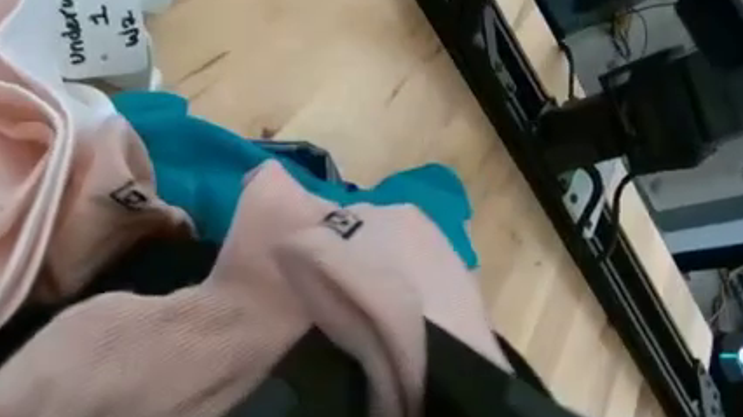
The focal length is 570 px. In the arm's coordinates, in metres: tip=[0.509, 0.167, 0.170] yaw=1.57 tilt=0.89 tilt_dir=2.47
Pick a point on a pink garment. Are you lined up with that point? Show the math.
Pink garment: at (192, 349)
Going straight down, the gripper lands at: (82, 381)
Gap right in the image ~ -0.031 m (as if seen from straight overhead; perspective puts the point's pixel right of the landing spot)
Gap up in the image ~ -0.003 m
Image right, in the arm's axes = (cos(yaw), sin(yaw)) = (cos(1.57), sin(1.57)) = (0.001, 1.000)
Image up, in the arm's axes = (-sin(yaw), cos(yaw)) = (-1.000, 0.001)
Move = gap right * image right + gap up * image up = -0.031 * (0.001, 1.000) + (-0.003) * (-1.000, 0.001) = (0.003, -0.031) m
Goal = tip + move = (0.509, 0.167) + (0.003, -0.031) = (0.512, 0.136) m
Length of the move = sqrt(0.003**2 + (-0.031)**2) = 0.031 m
Lined up (within 0.02 m)? 0.031 >= 0.02, so no
